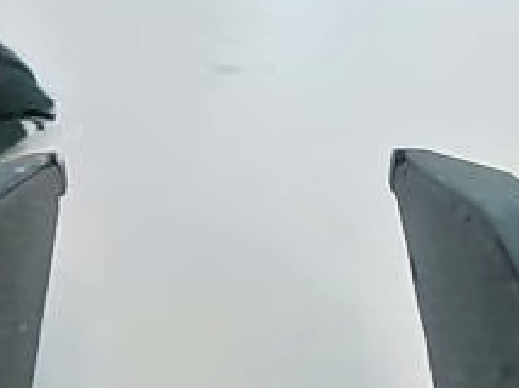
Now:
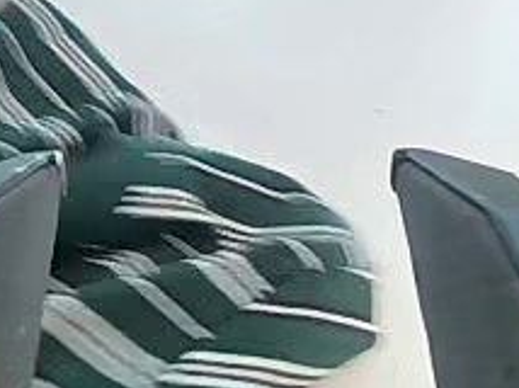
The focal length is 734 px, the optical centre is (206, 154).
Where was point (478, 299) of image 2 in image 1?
on the gripper
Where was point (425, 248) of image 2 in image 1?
on the gripper
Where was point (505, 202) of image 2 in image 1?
on the gripper
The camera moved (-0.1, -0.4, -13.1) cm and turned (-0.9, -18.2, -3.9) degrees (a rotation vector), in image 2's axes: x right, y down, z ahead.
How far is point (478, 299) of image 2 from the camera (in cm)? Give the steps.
Match in image 1: it moves with the camera, so can't triangulate
Depth by eye ≈ 7.3 cm
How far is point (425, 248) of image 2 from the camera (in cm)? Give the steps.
Match in image 1: it moves with the camera, so can't triangulate
Depth by eye ≈ 9.2 cm
